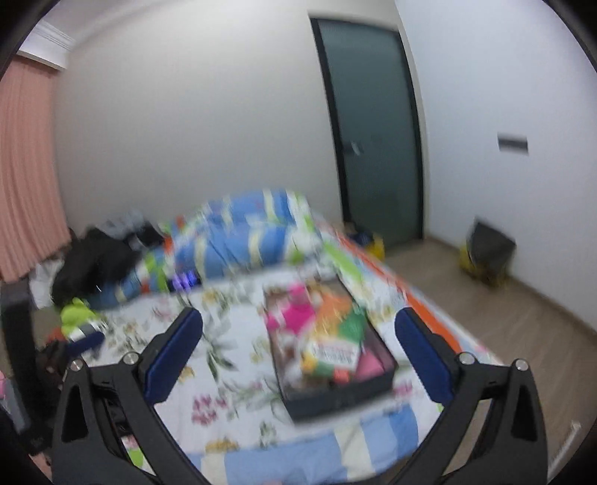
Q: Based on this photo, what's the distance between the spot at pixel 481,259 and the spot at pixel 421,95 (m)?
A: approx. 1.49 m
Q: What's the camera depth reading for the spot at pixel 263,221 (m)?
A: approx. 1.22 m
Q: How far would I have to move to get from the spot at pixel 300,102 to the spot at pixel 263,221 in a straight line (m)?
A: approx. 0.89 m
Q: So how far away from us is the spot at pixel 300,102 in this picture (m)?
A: approx. 1.37 m
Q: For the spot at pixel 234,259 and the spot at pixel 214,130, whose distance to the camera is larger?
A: the spot at pixel 214,130
